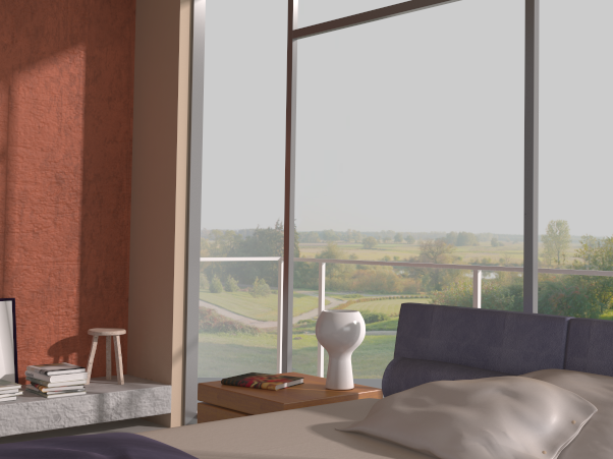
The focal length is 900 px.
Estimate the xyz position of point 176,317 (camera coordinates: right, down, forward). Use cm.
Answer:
(-83, 56, 586)

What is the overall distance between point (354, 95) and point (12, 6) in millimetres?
17463

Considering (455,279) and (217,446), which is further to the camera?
(455,279)

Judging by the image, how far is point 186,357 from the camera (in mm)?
5885

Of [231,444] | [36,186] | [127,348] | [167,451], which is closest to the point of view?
[167,451]

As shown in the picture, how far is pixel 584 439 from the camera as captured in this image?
8.65 feet

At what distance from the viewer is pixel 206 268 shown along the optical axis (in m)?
22.8

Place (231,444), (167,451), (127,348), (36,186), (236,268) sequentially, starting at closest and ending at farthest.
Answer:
(167,451), (231,444), (36,186), (127,348), (236,268)

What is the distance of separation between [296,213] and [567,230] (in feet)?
22.7

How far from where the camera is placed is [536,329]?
130 inches

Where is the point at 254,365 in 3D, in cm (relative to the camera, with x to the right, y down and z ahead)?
(-130, 340, 2276)

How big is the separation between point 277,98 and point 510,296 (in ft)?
25.5

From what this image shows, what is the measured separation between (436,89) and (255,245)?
609 cm

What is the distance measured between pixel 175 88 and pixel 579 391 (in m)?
3.78

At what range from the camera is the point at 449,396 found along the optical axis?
9.53ft

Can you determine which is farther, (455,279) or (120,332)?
(455,279)

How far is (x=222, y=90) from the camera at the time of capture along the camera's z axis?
74.8ft

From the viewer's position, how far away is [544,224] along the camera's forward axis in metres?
22.8

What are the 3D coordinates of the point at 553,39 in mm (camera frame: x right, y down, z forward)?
(6358, -4901, 22850)

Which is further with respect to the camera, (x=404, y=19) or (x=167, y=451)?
(x=404, y=19)

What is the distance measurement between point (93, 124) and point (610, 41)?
64.3 feet

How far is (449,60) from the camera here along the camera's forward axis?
22838 millimetres

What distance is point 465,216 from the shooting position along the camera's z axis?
22.8 meters
